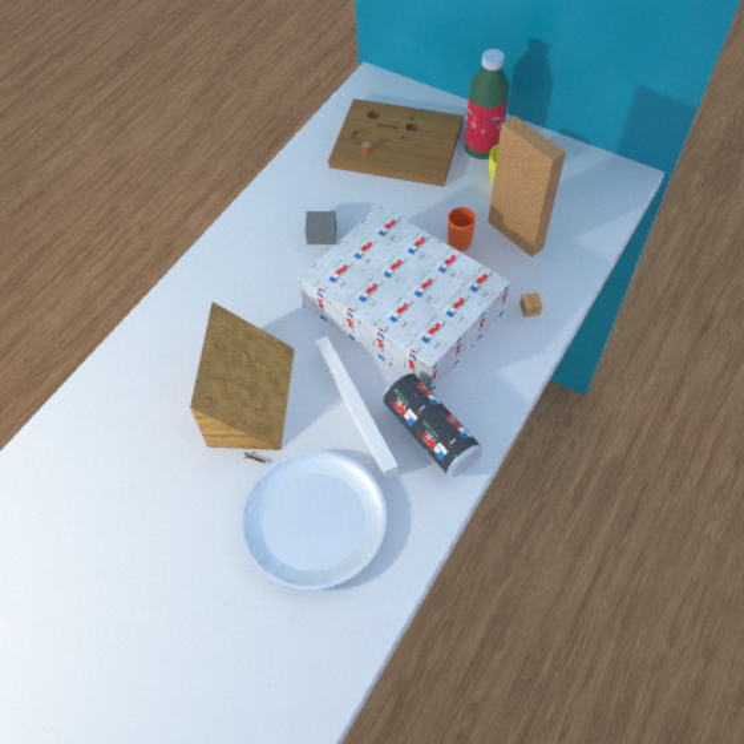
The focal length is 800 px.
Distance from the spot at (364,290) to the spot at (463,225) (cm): 21.1 centimeters
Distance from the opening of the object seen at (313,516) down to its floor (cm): 1.2 centimeters
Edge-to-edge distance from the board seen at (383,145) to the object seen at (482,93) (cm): 1.2 centimeters
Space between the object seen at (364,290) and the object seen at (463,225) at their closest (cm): 4.1 centimeters
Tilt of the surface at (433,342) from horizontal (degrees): 0°
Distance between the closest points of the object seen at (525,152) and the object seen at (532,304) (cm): 7.9 centimeters
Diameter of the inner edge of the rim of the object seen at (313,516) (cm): 16.3 centimeters
